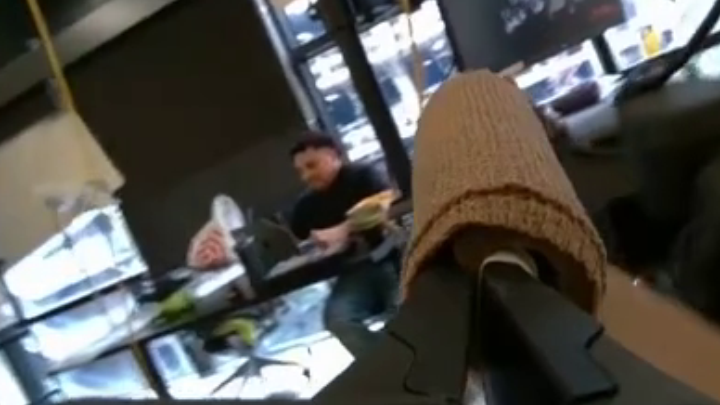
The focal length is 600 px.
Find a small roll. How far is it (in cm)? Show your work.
Location: (496, 195)
Edge pixels: (414, 179), (575, 194)
Size in the image = sqrt((575 - 414)^2 + (194 - 179)^2) = 162 px
True size: about 3.1 cm
Depth = focal length * true size / size in the image = 600 * 3.1 / 162 = 11.5 cm
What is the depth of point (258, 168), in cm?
356.0
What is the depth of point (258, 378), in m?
3.550
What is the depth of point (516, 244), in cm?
10.3
